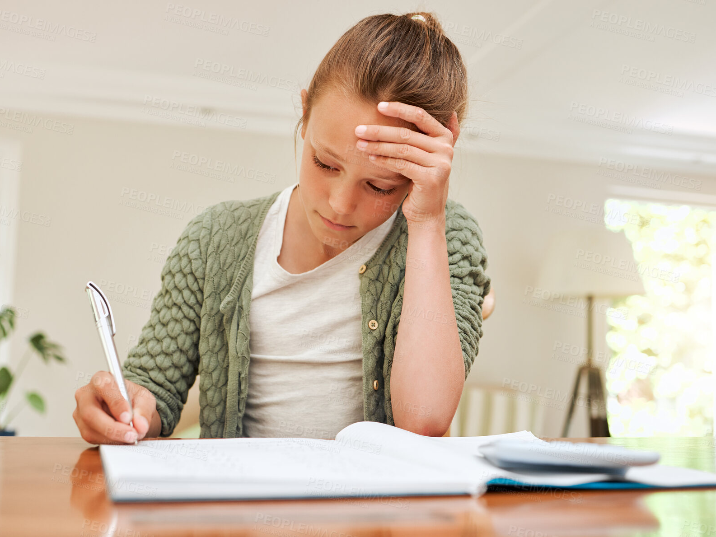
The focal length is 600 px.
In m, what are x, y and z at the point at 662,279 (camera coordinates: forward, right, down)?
(4.22, 2.15, 0.08)

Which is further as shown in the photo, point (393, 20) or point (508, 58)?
point (508, 58)

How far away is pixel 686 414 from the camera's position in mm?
4213

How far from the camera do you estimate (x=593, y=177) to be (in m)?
4.24

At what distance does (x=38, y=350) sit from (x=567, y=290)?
2.95 m

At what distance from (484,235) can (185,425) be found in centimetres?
288

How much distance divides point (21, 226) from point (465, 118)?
11.0ft

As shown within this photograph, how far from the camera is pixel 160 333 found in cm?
97

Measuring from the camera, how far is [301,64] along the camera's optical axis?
3.35m

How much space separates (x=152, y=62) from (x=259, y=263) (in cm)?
272

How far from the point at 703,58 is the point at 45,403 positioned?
4.13m

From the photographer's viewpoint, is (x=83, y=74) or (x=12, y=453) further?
(x=83, y=74)

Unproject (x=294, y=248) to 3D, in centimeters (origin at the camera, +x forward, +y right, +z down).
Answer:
(109, -12, -4)

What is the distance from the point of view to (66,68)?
135 inches

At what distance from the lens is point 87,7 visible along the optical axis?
279 centimetres

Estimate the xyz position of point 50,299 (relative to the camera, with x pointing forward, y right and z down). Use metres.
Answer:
(3.59, -1.83, 0.18)

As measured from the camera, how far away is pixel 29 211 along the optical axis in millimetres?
3599

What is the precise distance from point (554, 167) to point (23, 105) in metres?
3.44

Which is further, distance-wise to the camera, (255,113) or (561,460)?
(255,113)

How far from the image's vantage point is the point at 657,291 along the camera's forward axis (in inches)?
166

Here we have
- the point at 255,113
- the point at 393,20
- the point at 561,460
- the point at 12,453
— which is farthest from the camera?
the point at 255,113

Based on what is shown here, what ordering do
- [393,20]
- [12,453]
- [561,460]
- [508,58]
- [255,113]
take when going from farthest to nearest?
1. [255,113]
2. [508,58]
3. [393,20]
4. [12,453]
5. [561,460]

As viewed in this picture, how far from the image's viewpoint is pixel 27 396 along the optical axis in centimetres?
328
